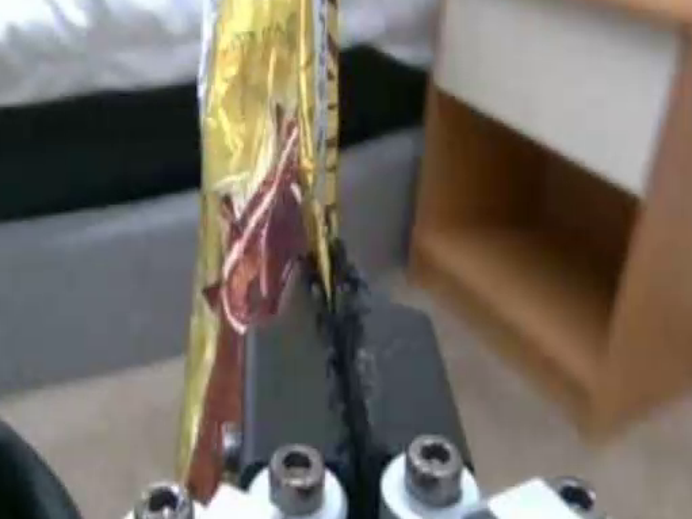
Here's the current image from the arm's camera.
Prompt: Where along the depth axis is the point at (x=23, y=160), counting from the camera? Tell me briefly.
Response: 82.3 centimetres, roughly.

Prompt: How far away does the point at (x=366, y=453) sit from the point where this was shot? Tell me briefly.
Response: Depth: 9.7 centimetres.

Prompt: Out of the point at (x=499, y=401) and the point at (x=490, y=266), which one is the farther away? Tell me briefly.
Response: The point at (x=490, y=266) is the more distant one.

